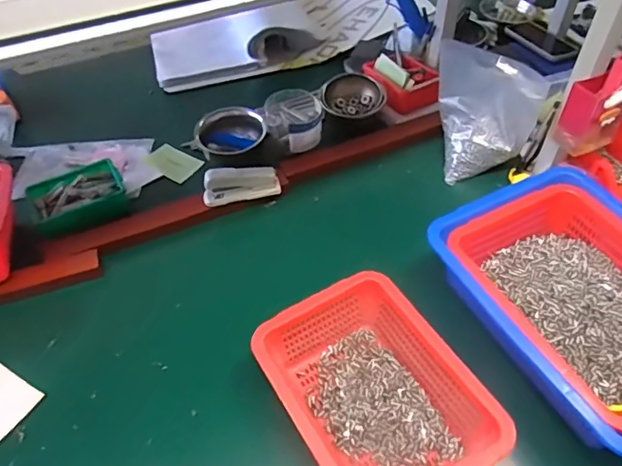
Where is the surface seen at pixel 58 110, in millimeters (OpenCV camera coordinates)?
(-516, -251, 1049)

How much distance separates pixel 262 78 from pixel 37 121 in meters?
0.469

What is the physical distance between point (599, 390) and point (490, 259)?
21.4 centimetres

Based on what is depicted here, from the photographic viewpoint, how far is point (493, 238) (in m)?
0.724

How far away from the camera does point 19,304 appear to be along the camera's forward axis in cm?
77.8

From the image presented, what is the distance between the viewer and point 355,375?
0.664m

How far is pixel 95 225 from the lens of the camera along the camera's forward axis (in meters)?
0.871

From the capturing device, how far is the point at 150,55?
1133 mm

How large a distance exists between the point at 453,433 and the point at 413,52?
77.0cm

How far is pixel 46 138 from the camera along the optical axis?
1.042m

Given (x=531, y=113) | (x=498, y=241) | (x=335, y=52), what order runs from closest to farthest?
(x=498, y=241)
(x=531, y=113)
(x=335, y=52)

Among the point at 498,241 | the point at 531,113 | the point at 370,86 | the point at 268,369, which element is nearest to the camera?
the point at 268,369

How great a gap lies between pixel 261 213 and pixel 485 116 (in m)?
0.407

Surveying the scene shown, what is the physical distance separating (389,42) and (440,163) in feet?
1.128

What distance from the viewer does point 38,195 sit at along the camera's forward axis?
868 mm

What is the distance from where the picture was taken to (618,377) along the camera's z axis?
1.992 feet

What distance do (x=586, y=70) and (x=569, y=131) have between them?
87 mm

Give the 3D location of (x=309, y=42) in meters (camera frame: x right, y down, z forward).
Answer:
(-0.004, -0.437, 1.174)

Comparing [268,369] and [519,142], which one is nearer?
[268,369]

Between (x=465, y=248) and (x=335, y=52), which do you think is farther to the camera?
(x=335, y=52)

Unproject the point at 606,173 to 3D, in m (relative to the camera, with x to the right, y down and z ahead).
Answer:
(0.468, -0.094, 0.813)

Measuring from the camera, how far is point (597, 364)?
2.023 feet

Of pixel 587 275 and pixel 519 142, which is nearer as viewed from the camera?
pixel 587 275
